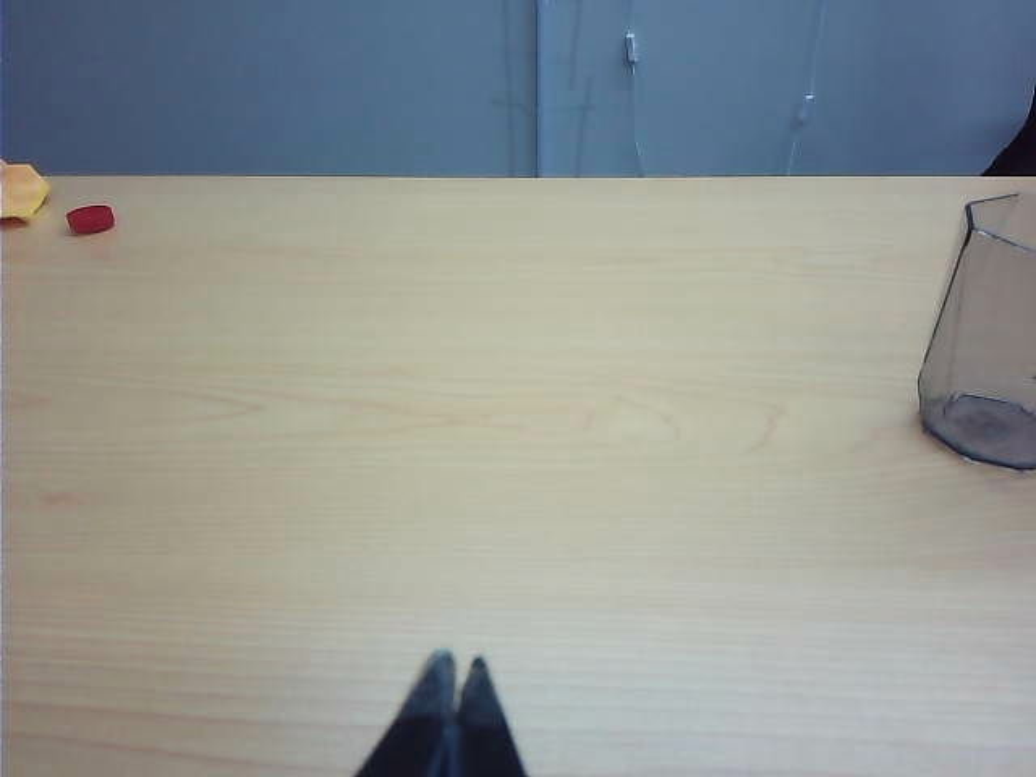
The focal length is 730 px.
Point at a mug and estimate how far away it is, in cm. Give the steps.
Pixel: (986, 340)
Opposite edges: (976, 201), (976, 460)
Size in the image = 460 - 201 = 259 px
Actual size: about 11.5 cm
Depth = focal length * actual size / size in the image = 730 * 11.5 / 259 = 32.4 cm
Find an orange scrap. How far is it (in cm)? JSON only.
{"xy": [20, 190], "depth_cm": 61.7}
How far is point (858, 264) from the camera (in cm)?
51.7
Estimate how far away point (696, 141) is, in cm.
178.9
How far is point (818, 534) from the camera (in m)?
0.299
